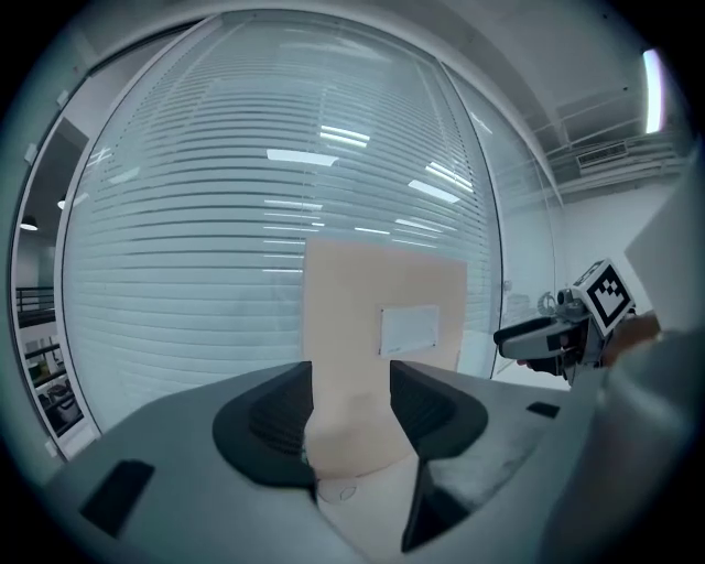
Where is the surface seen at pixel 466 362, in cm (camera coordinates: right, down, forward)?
(30.1, 21.7, 36.5)

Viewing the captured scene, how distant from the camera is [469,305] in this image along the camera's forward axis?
14.24 inches

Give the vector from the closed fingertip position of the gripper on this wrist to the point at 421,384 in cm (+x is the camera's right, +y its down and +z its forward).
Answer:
(2.3, -0.6, -4.4)

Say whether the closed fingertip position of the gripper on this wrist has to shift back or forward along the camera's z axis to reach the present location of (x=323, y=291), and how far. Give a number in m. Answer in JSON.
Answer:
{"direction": "forward", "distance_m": 0.042}

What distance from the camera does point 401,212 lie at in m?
0.292

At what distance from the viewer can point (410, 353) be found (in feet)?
0.606

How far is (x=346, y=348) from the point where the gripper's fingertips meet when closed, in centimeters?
5.2

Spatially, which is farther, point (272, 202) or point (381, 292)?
point (272, 202)

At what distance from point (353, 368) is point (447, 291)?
158mm

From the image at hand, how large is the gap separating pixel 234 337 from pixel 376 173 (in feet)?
1.167

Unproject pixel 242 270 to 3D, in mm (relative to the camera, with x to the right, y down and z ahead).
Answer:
(-148, -15, 201)

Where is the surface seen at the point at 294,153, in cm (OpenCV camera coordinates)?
(-9.5, -21.0, 22.5)

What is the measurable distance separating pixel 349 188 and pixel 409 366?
268 millimetres

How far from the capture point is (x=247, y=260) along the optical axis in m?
0.203

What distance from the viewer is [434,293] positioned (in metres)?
0.199

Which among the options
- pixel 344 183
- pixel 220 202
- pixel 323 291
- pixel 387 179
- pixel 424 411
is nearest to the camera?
pixel 424 411

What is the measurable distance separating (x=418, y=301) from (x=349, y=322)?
87 millimetres

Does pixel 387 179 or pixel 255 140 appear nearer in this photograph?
pixel 255 140

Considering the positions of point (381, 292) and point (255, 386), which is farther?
point (381, 292)

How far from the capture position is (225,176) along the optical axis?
0.616ft

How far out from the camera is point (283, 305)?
0.726ft

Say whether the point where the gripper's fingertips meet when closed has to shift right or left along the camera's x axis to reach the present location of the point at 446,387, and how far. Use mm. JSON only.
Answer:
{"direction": "right", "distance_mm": 30}

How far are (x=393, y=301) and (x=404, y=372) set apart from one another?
0.324ft

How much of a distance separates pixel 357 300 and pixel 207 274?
203mm

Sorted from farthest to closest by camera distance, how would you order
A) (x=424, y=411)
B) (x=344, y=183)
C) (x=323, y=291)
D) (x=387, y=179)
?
(x=387, y=179) → (x=344, y=183) → (x=323, y=291) → (x=424, y=411)

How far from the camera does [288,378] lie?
7.6cm

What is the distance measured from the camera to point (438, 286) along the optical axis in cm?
20.3
